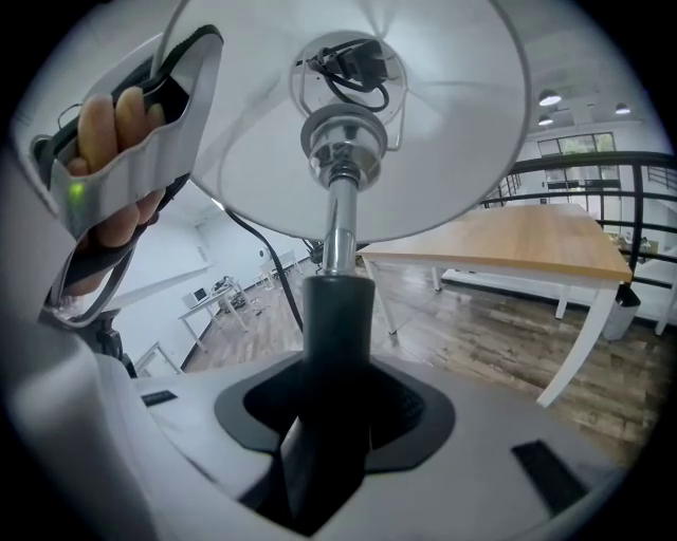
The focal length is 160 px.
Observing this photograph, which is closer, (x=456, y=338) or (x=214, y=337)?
(x=456, y=338)

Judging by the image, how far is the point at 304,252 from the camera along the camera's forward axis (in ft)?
16.94

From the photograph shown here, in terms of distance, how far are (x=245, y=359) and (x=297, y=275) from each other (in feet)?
9.72

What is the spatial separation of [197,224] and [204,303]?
432.8 cm

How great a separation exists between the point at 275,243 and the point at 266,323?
130.13 inches

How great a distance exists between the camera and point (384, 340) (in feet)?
3.74

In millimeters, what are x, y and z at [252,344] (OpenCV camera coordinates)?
(-1143, 1009, 1826)

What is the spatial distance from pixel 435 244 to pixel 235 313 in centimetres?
265.1

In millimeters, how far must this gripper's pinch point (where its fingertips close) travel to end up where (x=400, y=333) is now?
1233

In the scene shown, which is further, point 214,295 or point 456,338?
point 214,295

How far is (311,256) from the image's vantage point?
11.510ft

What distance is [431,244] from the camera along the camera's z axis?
2.150 feet

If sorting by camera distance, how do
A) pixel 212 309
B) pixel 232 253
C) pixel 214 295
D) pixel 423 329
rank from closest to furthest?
pixel 423 329, pixel 214 295, pixel 212 309, pixel 232 253

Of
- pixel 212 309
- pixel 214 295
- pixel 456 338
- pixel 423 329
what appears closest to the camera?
pixel 456 338

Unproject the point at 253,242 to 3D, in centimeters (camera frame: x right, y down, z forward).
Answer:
(-289.3, -87.2, 495.2)

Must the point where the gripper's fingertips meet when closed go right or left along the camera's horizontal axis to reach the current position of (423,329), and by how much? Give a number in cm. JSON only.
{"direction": "right", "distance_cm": 64.2}

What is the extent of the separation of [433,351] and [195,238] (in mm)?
6532

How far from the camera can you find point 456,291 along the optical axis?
1.28 m

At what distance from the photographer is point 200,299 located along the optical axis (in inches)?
83.01

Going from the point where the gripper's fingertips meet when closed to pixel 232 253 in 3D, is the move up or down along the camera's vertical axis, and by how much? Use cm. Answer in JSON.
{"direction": "up", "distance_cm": 57.7}

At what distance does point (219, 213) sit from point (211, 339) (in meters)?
4.37

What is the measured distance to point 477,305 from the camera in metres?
1.01

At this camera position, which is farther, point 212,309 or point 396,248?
point 212,309

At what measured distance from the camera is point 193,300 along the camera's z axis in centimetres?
197.1

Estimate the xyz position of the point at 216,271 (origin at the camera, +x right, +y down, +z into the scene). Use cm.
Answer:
(-429.5, 9.4, 476.5)

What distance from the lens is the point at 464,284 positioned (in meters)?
1.29

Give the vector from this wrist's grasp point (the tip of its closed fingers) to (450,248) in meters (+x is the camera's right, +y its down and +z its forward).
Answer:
(0.430, -0.128, 0.430)
